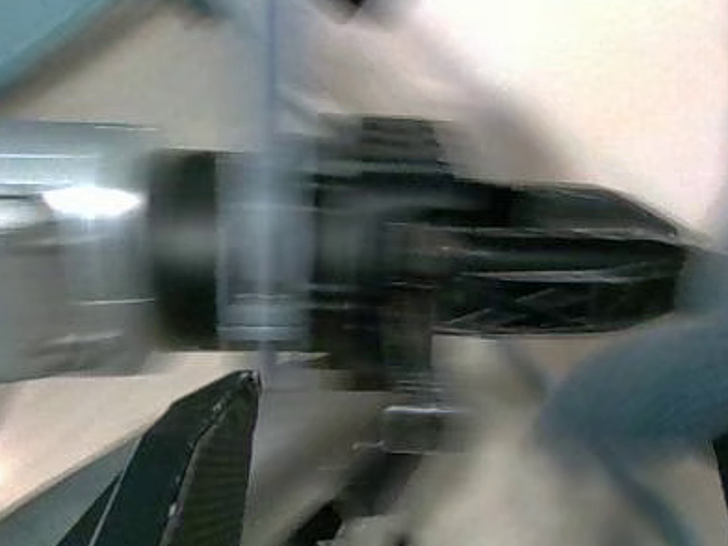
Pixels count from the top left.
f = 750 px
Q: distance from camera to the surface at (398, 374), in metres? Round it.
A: 0.15 metres
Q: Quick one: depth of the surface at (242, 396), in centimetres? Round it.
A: 11 centimetres
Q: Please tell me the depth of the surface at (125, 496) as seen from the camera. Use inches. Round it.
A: 3 inches
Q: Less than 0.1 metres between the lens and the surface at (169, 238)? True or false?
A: false
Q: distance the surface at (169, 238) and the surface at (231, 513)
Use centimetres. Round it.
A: 7 centimetres
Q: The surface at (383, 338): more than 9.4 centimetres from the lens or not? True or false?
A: true
